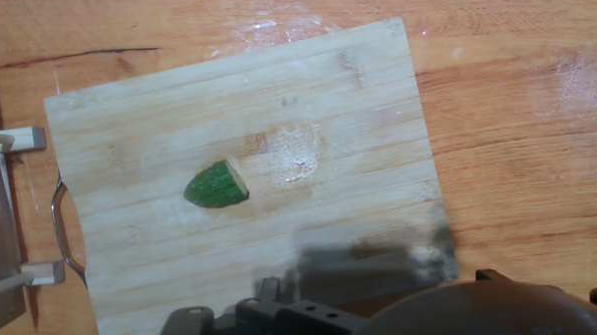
How far into the scene is the spot at pixel (385, 104), counting from the camera?
A. 830 millimetres B. 409 millimetres C. 1686 millimetres D. 201 millimetres

B

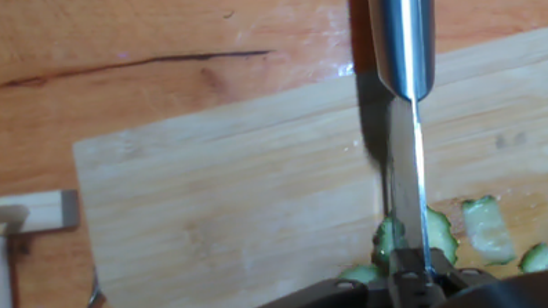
How far into the scene is the spot at pixel (374, 65), counting from the camera?
A. 331 millimetres B. 188 millimetres

A

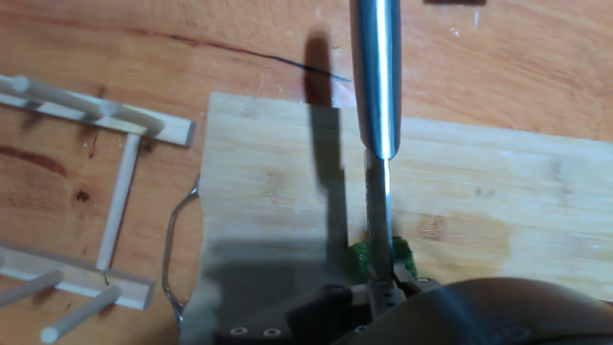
How far into the scene is the spot at pixel (366, 131), counting from the camera?
A. 276 millimetres B. 94 millimetres C. 193 millimetres D. 134 millimetres

C

